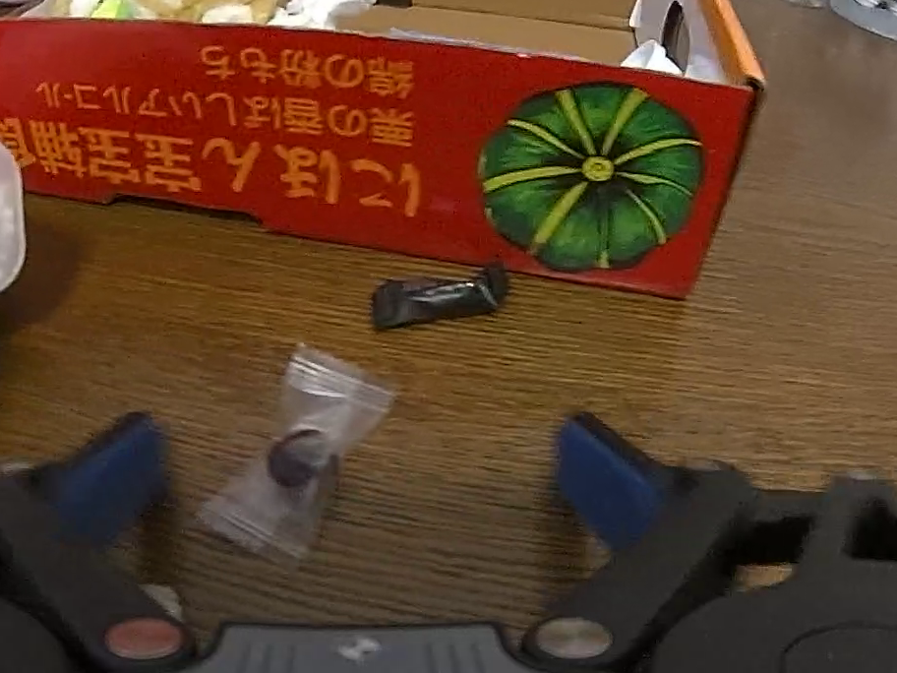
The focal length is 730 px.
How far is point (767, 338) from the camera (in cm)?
18.9
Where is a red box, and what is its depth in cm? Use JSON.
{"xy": [262, 152], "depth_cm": 20.8}
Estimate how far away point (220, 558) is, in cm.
14.2
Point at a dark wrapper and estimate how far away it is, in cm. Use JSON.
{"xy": [439, 300], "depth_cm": 19.5}
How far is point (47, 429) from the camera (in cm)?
16.8
